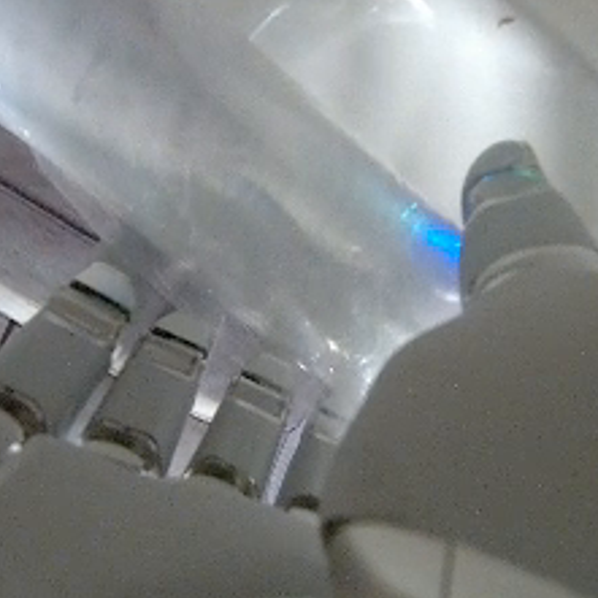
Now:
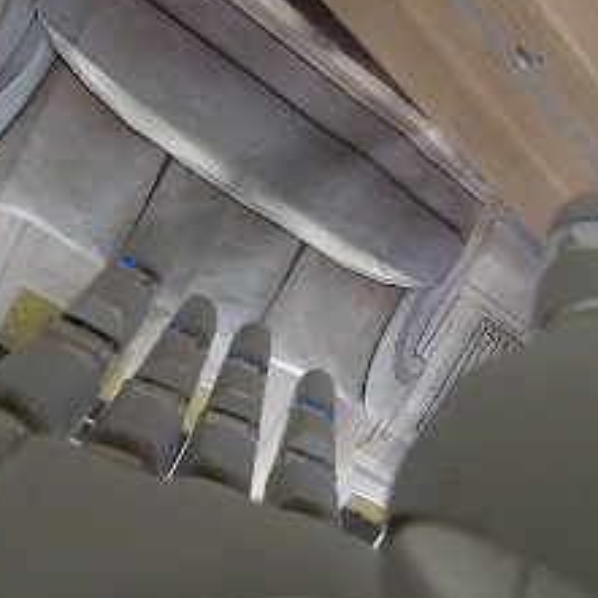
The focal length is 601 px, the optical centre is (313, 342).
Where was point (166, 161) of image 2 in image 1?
[9, 326]
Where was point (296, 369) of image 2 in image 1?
hidden
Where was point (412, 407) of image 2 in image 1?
hidden
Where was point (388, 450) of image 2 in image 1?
hidden
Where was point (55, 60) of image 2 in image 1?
out of view
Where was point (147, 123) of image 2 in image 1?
out of view
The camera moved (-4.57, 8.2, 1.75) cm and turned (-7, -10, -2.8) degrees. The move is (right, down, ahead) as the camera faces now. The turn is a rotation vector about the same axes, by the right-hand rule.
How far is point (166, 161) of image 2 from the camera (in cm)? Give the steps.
In image 1: (9, 326)
Lens distortion: small, but non-square pixels can throw off triangulation
Depth: about 72.6 cm
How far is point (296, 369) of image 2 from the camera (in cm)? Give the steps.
In image 1: hidden, so can't triangulate
Depth: about 81.6 cm
